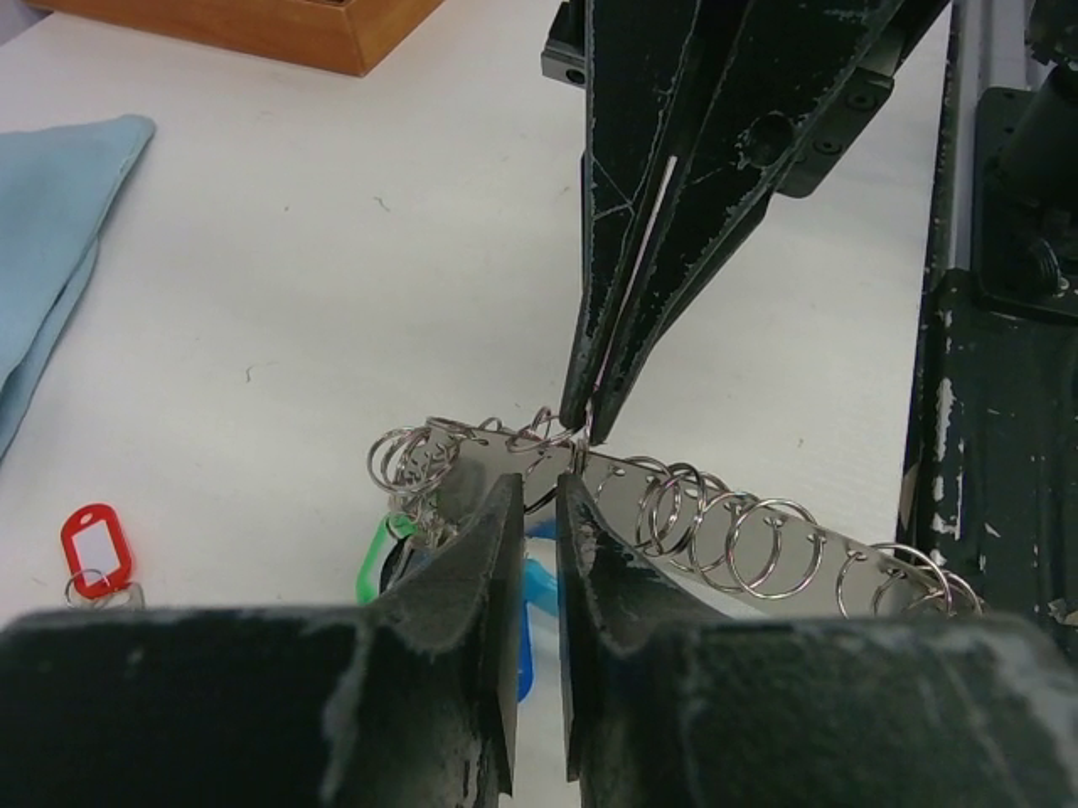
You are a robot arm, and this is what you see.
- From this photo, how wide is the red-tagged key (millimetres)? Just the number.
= 25
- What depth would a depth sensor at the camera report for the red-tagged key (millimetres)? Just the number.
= 278
